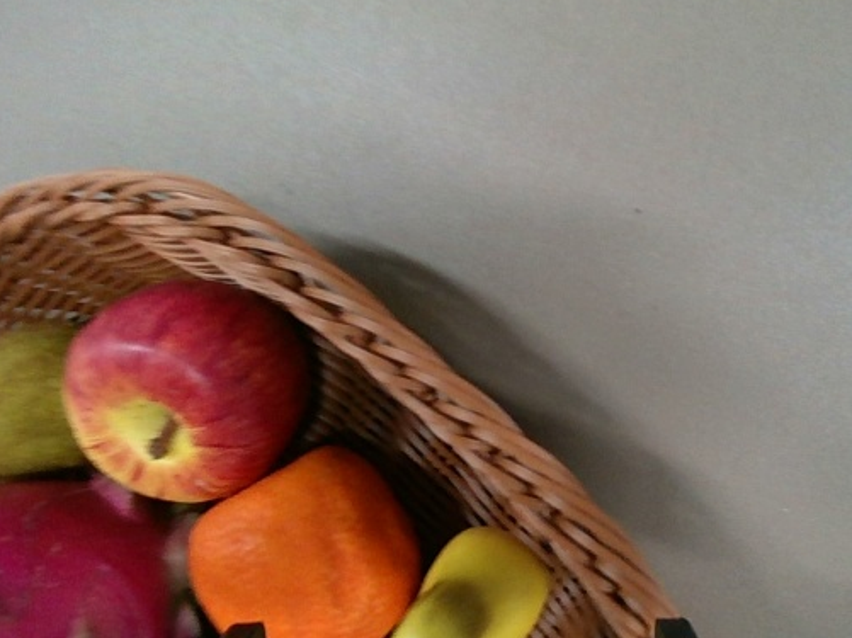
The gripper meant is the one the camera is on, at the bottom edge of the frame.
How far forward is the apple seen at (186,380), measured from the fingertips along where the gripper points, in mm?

41 mm

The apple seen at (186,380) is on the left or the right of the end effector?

Left

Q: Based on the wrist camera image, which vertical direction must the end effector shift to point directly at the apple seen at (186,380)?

Up

